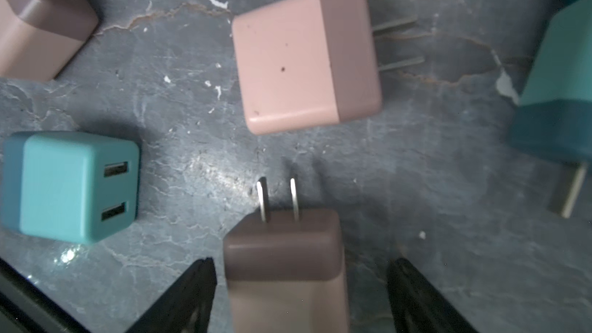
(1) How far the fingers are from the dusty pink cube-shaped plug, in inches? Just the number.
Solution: 0.6
